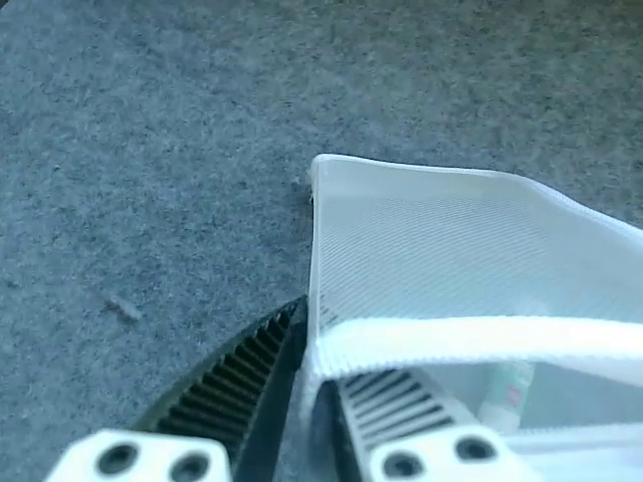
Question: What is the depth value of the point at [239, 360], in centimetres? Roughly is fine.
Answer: That's 10 cm.

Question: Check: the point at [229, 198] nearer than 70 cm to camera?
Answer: Yes

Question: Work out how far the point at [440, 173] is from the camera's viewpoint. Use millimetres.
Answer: The point at [440, 173] sits about 274 mm away.

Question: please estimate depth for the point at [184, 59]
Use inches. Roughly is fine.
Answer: It's about 13 in away.

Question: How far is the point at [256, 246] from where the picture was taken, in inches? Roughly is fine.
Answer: I'd say 11 in.

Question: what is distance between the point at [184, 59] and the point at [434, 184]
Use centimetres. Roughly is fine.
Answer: 21 cm

